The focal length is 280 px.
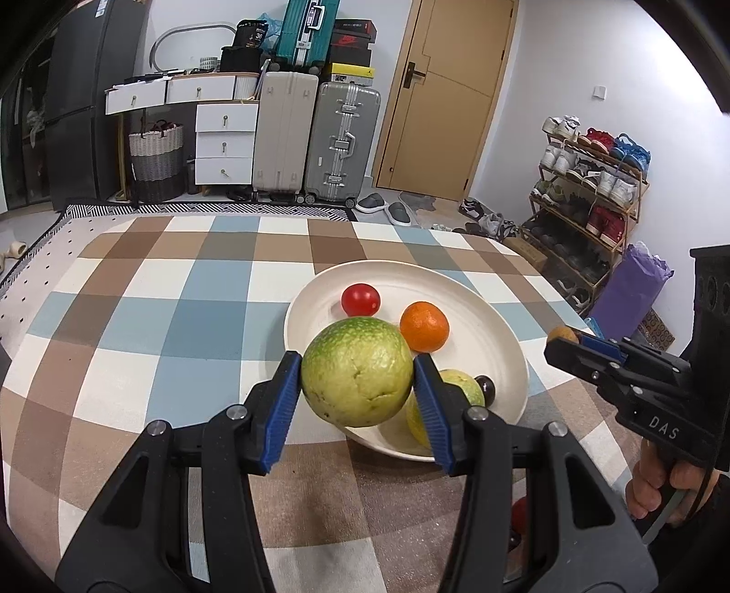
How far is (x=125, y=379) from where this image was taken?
141 mm

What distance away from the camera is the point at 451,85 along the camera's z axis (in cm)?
168.6

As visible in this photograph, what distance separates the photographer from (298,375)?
0.110 meters

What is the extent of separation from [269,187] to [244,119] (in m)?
0.437

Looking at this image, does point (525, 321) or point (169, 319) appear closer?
point (169, 319)

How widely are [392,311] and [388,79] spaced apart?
203.5cm

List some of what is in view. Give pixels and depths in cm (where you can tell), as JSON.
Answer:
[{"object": "red fruit", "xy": [518, 516]}, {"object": "dark plum", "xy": [486, 389]}, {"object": "large green fruit", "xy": [357, 372], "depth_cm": 9.9}, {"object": "cream plate", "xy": [493, 319], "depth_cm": 24.7}]

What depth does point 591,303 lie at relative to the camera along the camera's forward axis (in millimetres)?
1090

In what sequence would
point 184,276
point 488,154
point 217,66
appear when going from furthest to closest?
point 488,154, point 217,66, point 184,276

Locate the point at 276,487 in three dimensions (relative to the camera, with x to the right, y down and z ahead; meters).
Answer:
(-0.044, 0.111, 0.121)

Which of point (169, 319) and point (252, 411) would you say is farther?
point (169, 319)

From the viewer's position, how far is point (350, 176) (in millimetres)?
1531

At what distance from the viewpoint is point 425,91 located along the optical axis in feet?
5.595

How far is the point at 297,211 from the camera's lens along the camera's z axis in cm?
147.1

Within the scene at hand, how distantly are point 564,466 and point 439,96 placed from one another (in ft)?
7.685

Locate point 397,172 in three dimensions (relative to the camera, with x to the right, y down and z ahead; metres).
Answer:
(0.324, -0.909, 2.116)

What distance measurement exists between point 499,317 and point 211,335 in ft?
0.831

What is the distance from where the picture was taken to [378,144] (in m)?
1.936
